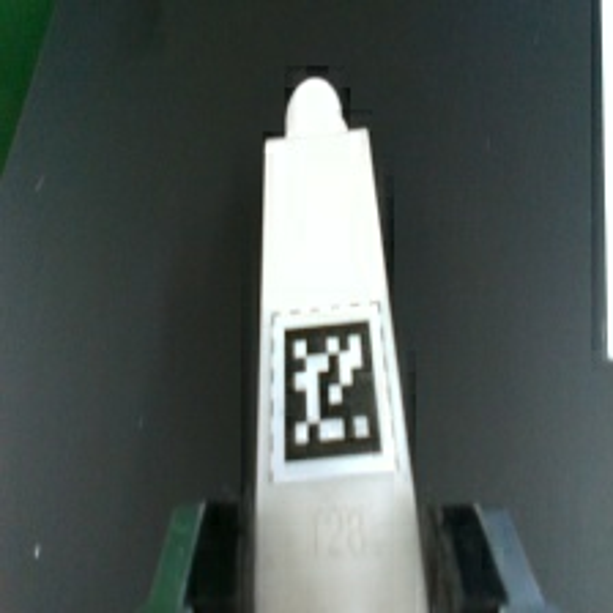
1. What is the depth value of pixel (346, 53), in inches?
~7.9 inches
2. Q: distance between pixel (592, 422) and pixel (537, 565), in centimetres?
~3.9 centimetres
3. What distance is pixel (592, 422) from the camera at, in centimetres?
~16.5 centimetres
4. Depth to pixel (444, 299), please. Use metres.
~0.176 metres
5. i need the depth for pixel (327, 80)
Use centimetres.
~19.9 centimetres
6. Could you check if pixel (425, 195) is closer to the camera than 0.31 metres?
Yes
